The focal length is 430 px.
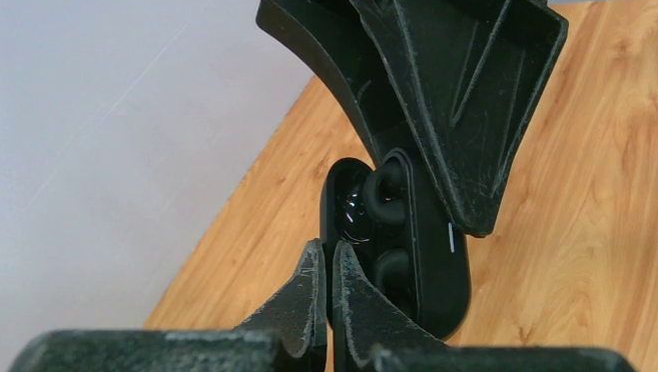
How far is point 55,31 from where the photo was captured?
51.2cm

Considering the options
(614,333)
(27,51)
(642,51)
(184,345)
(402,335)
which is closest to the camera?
(184,345)

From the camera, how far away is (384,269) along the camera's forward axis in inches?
5.45

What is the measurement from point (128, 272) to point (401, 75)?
0.598 meters

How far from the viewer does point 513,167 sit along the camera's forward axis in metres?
0.519

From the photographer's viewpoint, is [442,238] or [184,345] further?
[442,238]

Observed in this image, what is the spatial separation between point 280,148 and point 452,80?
0.623 meters

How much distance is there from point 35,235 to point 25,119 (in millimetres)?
140

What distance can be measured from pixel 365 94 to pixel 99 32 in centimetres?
50.7

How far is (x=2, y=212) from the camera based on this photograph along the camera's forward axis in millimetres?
498

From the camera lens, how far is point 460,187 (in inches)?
5.33

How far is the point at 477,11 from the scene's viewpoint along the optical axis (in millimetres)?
148

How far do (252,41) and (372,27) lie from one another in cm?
63.4

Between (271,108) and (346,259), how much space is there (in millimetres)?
687

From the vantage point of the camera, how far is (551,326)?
396 millimetres

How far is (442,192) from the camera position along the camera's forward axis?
13.7 centimetres

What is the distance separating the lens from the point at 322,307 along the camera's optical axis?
9.2 cm

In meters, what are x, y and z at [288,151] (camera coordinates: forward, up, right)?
(0.738, 0.058, -0.067)

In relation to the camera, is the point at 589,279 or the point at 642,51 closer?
the point at 589,279

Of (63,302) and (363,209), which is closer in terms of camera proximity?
(363,209)

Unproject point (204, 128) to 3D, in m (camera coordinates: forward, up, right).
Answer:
(0.684, 0.090, -0.194)

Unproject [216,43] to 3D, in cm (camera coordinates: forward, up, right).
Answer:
(67.7, 22.0, -17.3)

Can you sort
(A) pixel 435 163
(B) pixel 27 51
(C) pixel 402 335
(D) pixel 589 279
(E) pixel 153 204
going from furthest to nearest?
1. (E) pixel 153 204
2. (B) pixel 27 51
3. (D) pixel 589 279
4. (A) pixel 435 163
5. (C) pixel 402 335
